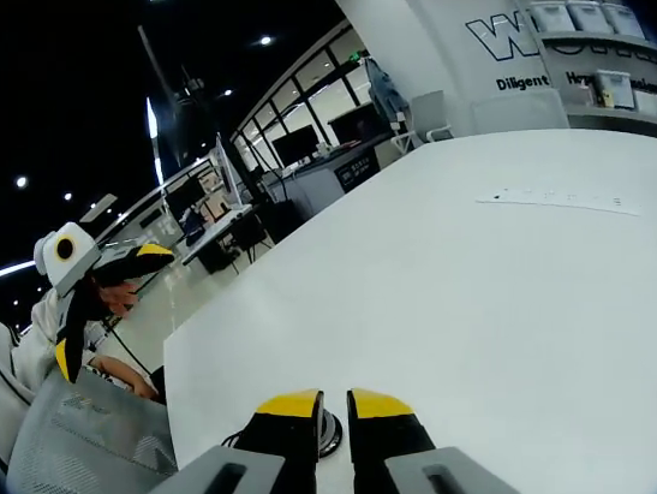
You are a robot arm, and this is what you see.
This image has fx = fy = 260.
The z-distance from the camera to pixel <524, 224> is 10.2 inches.
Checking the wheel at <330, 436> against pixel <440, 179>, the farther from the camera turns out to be pixel <440, 179>.
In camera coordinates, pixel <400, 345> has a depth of 8.3 inches.
